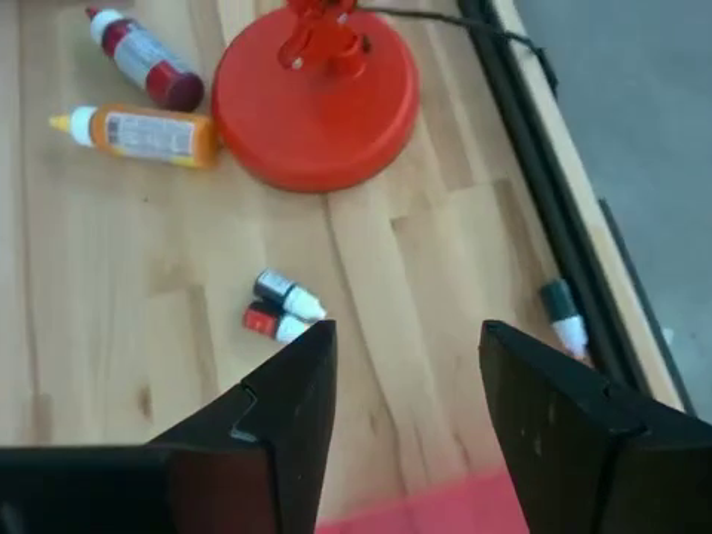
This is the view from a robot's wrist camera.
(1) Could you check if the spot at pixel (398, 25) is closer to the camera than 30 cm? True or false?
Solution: false
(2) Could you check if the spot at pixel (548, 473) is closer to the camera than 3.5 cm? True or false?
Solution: false
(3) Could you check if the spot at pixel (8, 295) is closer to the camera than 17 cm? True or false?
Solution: false
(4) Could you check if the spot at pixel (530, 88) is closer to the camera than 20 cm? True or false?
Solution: false
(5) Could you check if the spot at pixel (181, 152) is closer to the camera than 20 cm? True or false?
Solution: false
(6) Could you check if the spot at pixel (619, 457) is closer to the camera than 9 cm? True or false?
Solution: true
